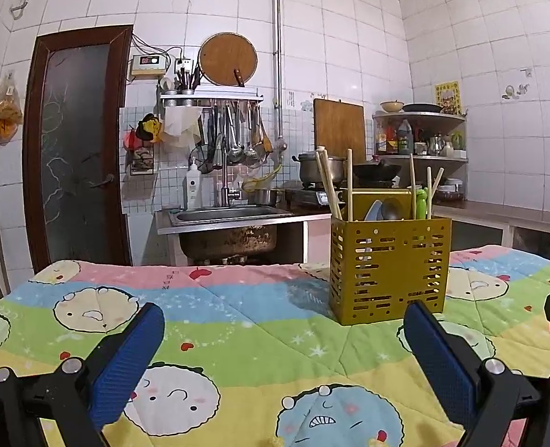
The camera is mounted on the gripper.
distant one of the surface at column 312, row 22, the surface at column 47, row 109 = surface at column 312, row 22
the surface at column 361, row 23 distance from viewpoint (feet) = 6
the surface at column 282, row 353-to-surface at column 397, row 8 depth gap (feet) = 6
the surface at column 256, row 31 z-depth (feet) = 5
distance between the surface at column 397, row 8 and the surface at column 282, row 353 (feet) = 10
